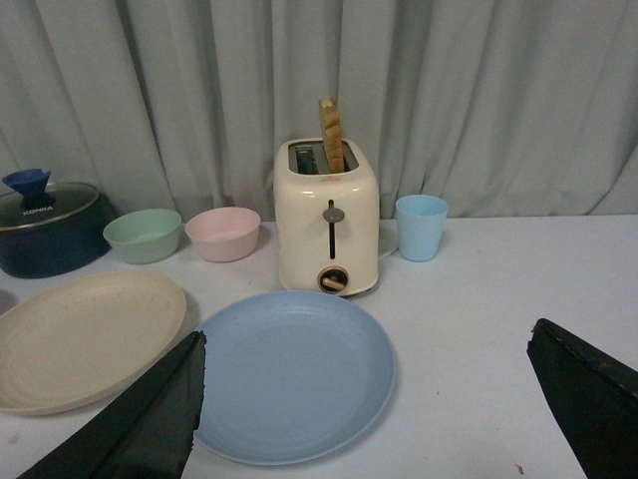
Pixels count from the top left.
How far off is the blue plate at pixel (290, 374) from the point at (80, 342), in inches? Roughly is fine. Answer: approx. 10 inches
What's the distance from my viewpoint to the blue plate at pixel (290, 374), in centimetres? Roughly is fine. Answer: approx. 42 centimetres
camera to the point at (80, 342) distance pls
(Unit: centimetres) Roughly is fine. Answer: approx. 47 centimetres
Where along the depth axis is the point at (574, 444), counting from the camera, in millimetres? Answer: approx. 83 millimetres
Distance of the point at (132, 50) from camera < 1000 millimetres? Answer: yes
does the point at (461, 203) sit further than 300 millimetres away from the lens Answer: yes
